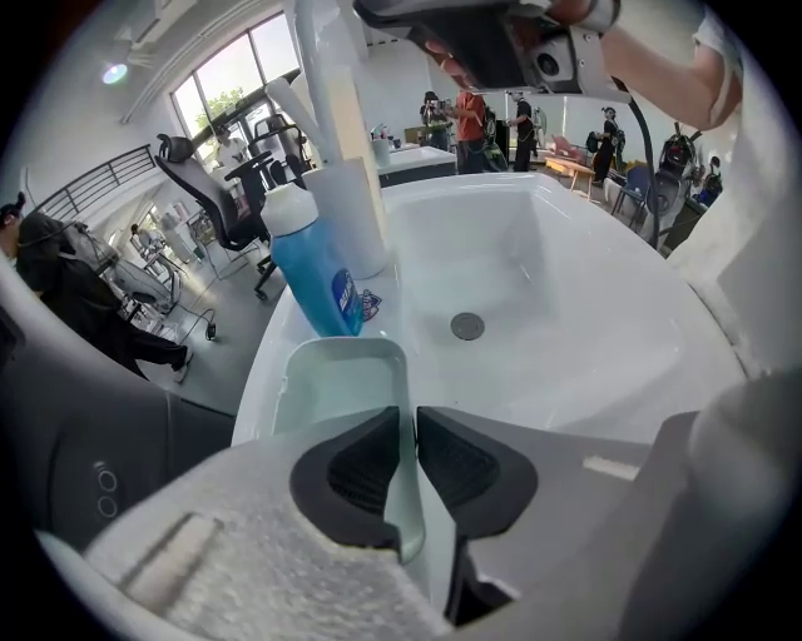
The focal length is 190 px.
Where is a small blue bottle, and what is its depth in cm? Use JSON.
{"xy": [307, 269], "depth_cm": 9.3}
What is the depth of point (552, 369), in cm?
25.4
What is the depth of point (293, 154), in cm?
137.0
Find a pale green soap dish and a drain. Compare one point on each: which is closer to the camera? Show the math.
Pale green soap dish: at (332, 389), depth ≈ 12.0 cm
Drain: at (466, 327), depth ≈ 33.0 cm
Depths: 12.0 < 33.0
Closer to the camera: pale green soap dish
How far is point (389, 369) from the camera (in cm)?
12.9
